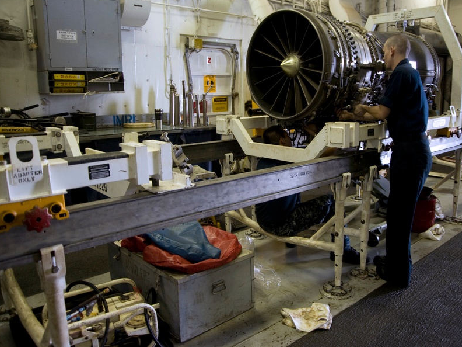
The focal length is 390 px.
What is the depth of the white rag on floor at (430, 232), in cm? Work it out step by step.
Edge pixels: (420, 237), (440, 225)
Real size ≈ 20.5 cm
Size in the image = sqrt((440 - 420)^2 + (237 - 225)^2) = 23 px
Distance = focal length * real size / size in the image = 390 * 20.5 / 23 = 347.6 cm
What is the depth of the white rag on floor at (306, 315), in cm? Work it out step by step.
Edge pixels: (283, 323), (332, 315)
Real size ≈ 27.6 cm
Size in the image = sqrt((332 - 283)^2 + (323 - 315)^2) = 50 px
Distance = focal length * real size / size in the image = 390 * 27.6 / 50 = 215.3 cm
